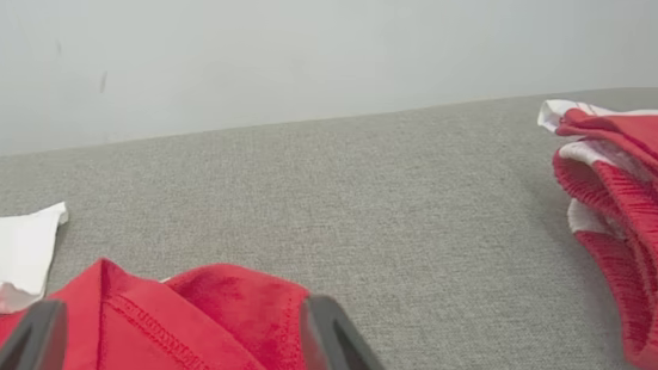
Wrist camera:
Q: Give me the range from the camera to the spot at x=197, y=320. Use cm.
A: 17.2cm
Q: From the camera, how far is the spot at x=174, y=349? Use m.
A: 0.163m
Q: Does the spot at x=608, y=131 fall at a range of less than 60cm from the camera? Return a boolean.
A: True
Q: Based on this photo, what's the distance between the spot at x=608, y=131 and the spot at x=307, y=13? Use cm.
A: 35.1cm
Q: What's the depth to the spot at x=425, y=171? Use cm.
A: 33.8cm
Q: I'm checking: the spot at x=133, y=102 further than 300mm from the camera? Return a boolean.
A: True
